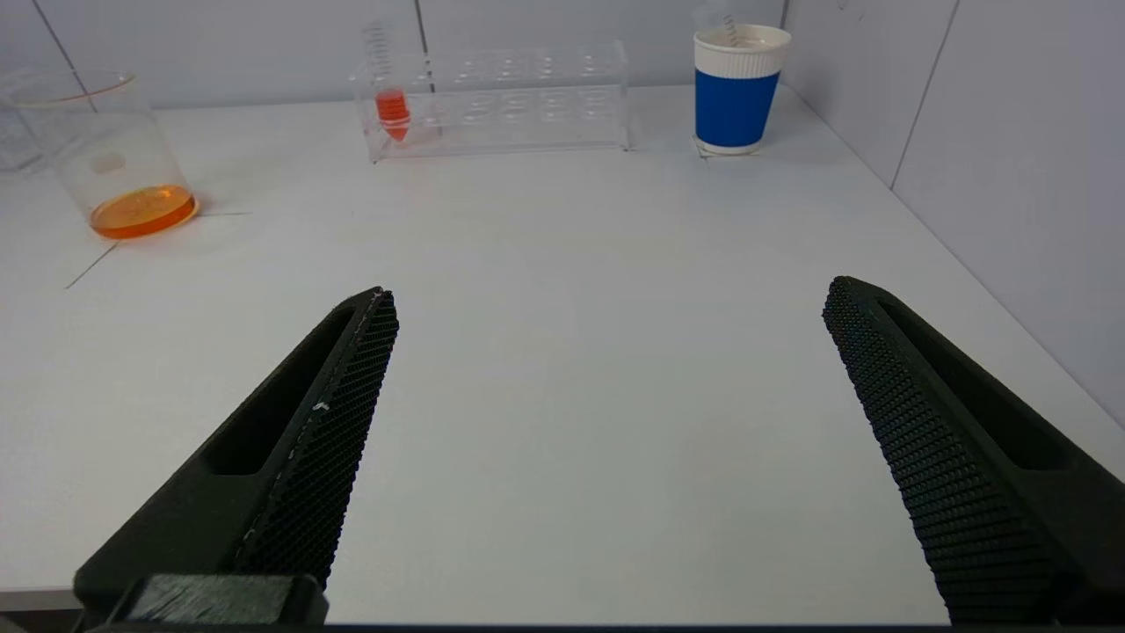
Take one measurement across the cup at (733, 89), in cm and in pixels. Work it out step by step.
Physical span ≈ 6.3 cm
Edges: (695, 89), (774, 89)
Apparent span = 774 − 695 = 79 px
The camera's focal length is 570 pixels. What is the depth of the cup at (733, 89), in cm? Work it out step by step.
Distance from the camera = focal length × physical span ÷ apparent span = 570 × 6.3 ÷ 79 = 45.5 cm
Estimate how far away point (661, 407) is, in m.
0.284
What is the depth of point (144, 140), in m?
0.414
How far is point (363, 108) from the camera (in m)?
0.508
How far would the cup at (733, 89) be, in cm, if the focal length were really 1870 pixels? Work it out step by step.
Distance from the camera = focal length × physical span ÷ apparent span = 1870 × 6.3 ÷ 79 = 149.1 cm
